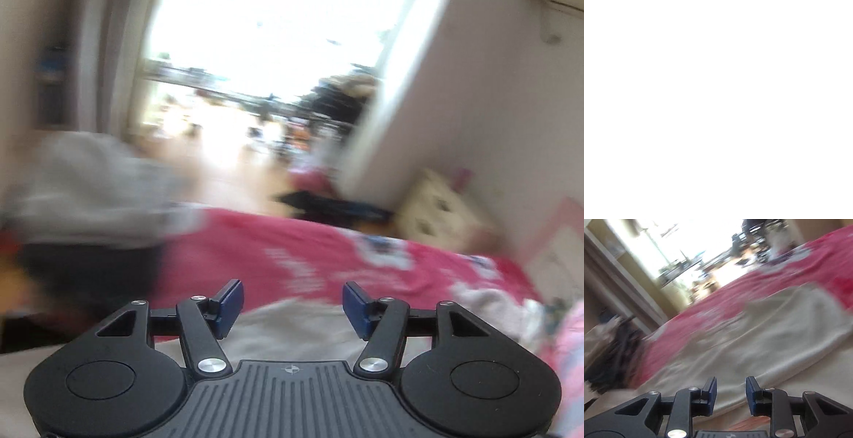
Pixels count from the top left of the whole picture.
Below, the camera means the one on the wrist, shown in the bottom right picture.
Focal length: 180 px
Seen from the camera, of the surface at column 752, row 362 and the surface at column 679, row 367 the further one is the surface at column 679, row 367.
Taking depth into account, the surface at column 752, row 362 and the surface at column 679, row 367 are 9 inches apart.
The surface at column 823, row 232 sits 49 inches from the camera.
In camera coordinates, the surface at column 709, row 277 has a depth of 106 inches.
